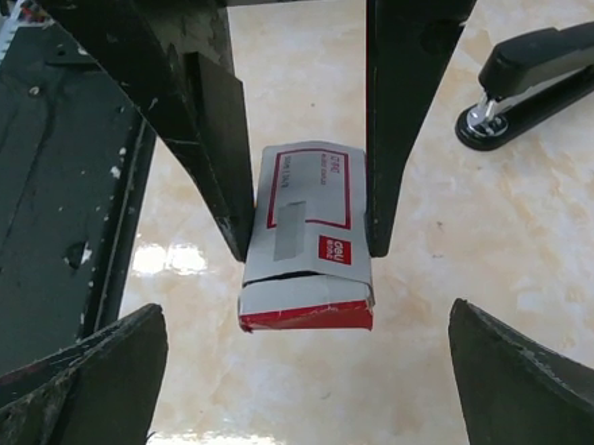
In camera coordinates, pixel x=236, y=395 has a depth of 290 millimeters.
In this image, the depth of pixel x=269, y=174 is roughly 188 millimeters.
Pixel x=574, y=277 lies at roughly 312 millimeters from the camera.
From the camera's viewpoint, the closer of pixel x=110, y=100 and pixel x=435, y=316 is pixel x=435, y=316.
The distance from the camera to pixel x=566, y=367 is 96 millimeters.
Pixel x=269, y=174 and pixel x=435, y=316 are 165 millimeters apart.
